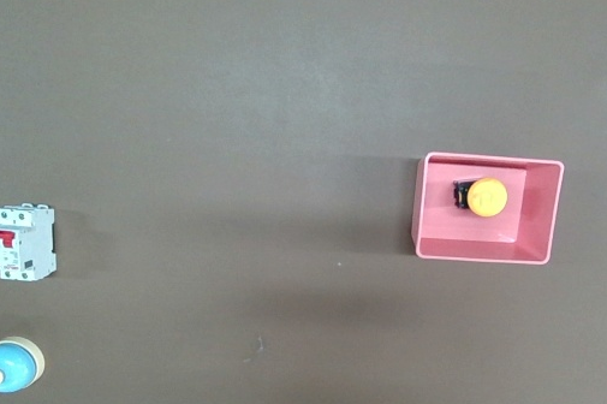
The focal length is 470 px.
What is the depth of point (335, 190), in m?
0.537
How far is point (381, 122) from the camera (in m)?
0.522
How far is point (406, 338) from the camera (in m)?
0.581
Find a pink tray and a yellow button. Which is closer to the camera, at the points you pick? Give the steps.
Pink tray: pixel (446, 231), depth: about 55.1 cm
Yellow button: pixel (487, 197), depth: about 46.1 cm
Compare the depths: 46.1 < 55.1
Closer: yellow button
